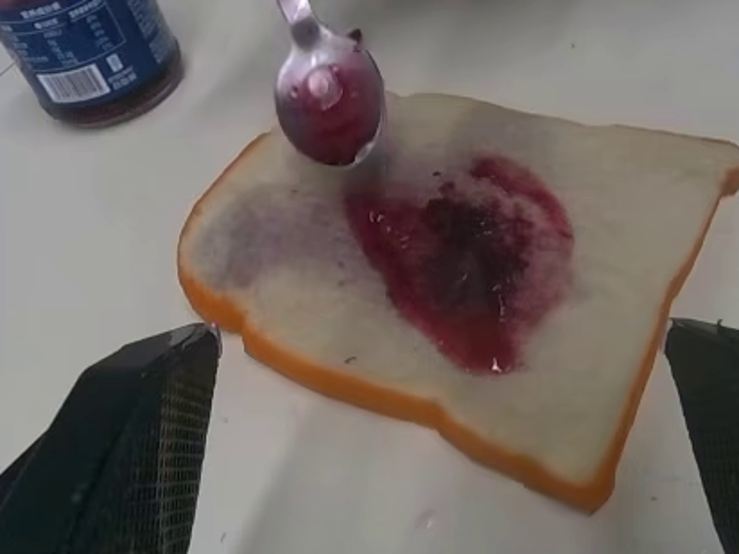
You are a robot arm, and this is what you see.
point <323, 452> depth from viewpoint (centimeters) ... 16.4
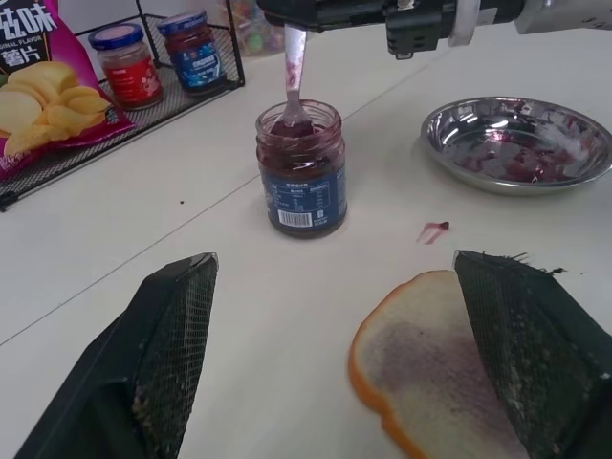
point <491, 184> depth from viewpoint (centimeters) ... 26.5
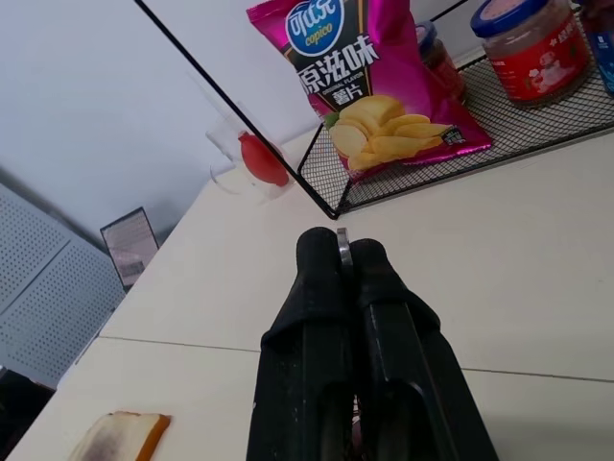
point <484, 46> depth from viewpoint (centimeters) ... 28.2
